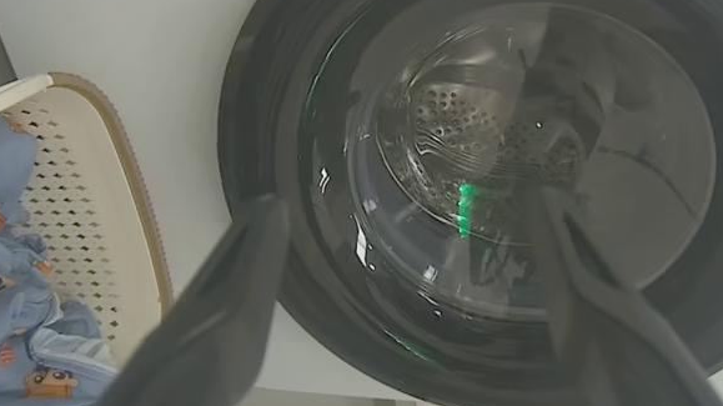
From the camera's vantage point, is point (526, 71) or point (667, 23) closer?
point (667, 23)

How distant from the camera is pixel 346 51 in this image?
458 mm

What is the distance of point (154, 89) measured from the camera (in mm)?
532

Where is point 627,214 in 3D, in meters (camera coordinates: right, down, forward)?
(0.231, 0.011, 0.514)

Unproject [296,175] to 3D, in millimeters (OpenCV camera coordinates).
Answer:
(-51, -23, 510)

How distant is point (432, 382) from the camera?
0.59 meters

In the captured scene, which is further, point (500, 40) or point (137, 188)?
point (137, 188)

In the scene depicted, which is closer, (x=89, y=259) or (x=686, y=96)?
(x=686, y=96)

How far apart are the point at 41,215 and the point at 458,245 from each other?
0.38 meters

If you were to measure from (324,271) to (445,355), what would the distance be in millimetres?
139

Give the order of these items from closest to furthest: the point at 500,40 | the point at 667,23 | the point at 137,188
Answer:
the point at 667,23 < the point at 500,40 < the point at 137,188

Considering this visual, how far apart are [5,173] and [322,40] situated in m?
0.26

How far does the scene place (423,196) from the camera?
578mm

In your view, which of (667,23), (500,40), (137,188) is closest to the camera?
(667,23)

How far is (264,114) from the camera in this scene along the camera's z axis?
19.01 inches

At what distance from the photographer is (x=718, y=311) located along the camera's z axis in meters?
0.48

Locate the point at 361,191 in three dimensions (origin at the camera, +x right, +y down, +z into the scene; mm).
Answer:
(2, -11, 561)

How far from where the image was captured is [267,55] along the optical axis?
45.6 cm

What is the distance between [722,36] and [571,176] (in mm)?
179

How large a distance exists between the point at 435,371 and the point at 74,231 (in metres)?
0.35

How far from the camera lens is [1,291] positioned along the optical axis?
46.9 cm

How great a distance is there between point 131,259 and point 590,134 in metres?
0.42

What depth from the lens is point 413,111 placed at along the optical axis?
1.736ft
